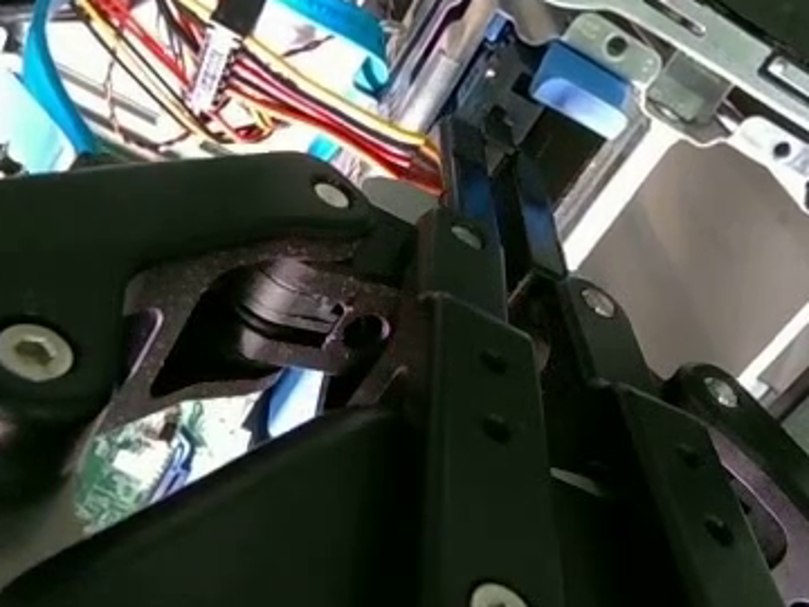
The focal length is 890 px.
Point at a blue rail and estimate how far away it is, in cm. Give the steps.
Location: (562, 95)
Endpoints: (538, 66), (625, 112)
Size in pixels = sqrt((625 - 538)^2 + (112 - 66)^2) = 98 px
True size ≈ 1.6 cm
Distance = focal length * true size / size in pixels = 890 * 1.6 / 98 = 14.5 cm
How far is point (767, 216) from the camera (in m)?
0.216
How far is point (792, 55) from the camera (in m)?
0.137
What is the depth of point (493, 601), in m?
0.066
